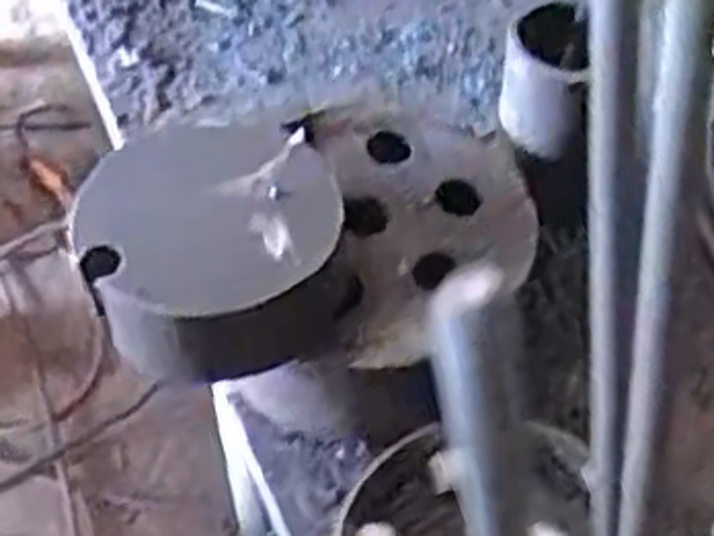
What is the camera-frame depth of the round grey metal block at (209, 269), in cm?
33.6
